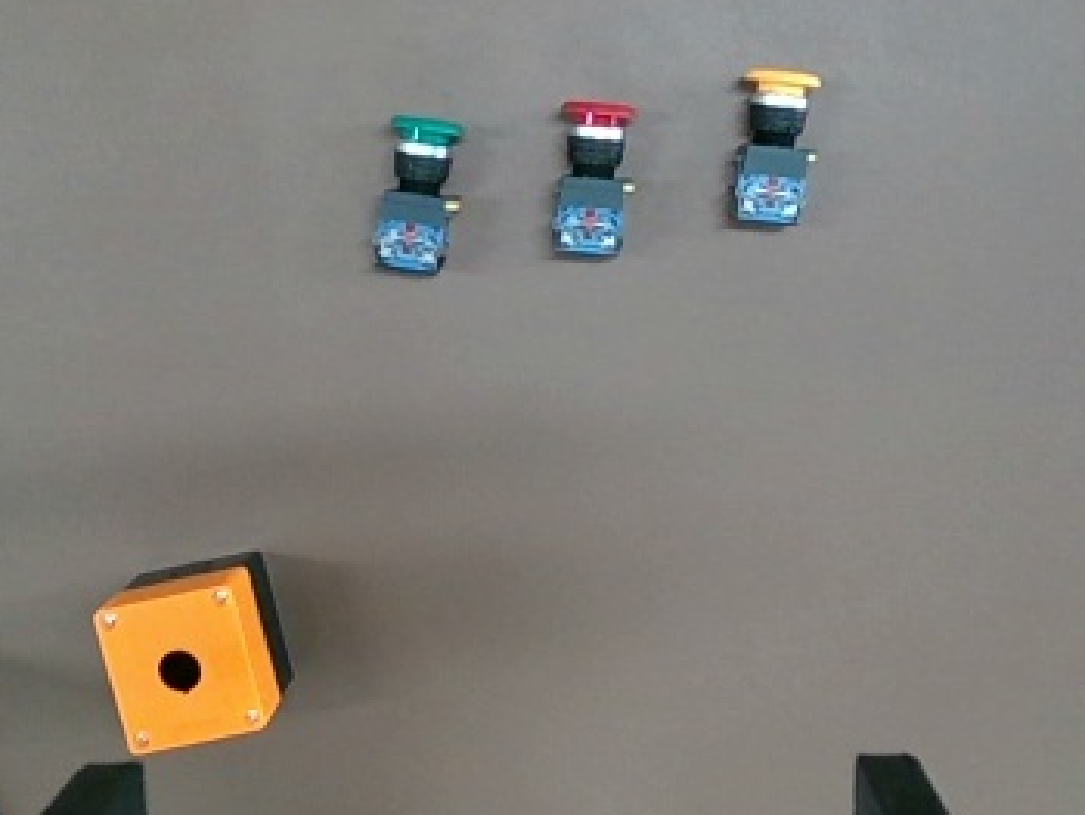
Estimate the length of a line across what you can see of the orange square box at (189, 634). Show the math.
True size ≈ 8.9 cm
Edge pixels: (172, 567), (215, 738)
Size in pixels = √((215 − 172)² + (738 − 567)²) = 176 px
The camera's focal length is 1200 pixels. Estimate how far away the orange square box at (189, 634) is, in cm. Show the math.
Distance from the camera = focal length × true size / size in pixels = 1200 × 8.9 / 176 = 60.7 cm
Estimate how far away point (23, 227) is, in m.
0.634
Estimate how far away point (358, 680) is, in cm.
66.3
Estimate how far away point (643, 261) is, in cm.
63.7
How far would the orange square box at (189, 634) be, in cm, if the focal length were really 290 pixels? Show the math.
Distance from the camera = focal length × true size / size in pixels = 290 × 8.9 / 176 = 14.7 cm
